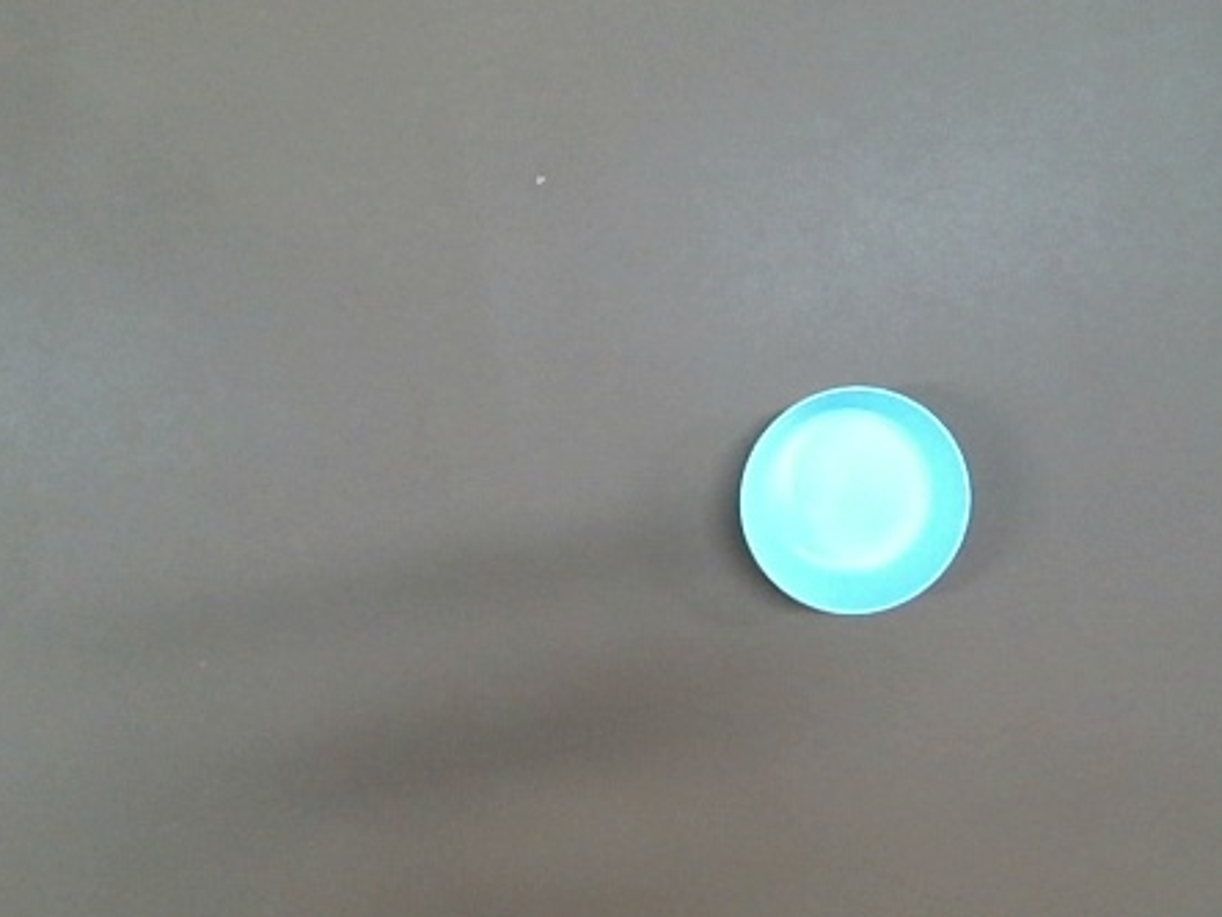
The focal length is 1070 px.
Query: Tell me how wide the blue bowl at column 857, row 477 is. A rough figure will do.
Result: 0.12 m.
